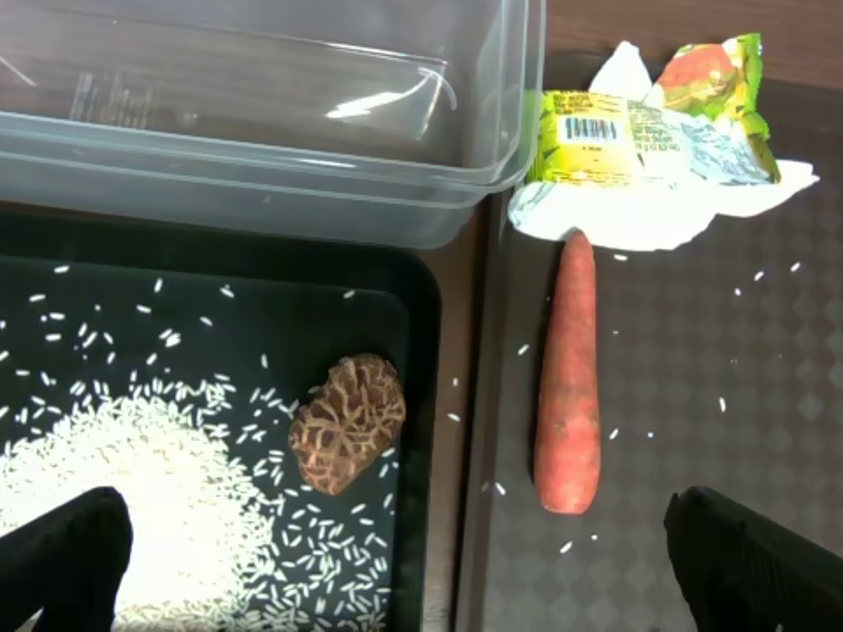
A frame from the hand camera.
the dark brown serving tray at (x=826, y=351) distance (gripper tips) (inches): 11.9
